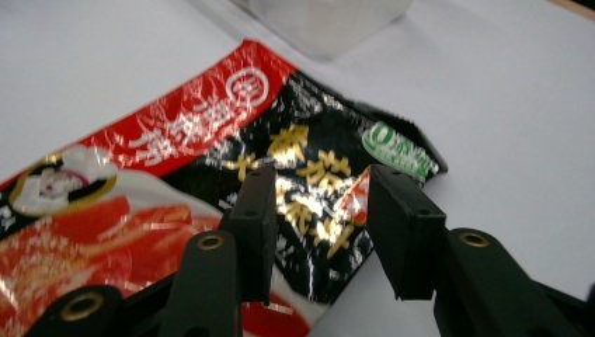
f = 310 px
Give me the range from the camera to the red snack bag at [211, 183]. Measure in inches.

5.9

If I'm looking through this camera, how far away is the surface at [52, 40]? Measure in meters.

0.235

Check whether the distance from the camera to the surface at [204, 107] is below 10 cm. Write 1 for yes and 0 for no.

0

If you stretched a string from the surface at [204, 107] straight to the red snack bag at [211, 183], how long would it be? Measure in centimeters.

5.1

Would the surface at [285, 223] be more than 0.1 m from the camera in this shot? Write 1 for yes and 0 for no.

1

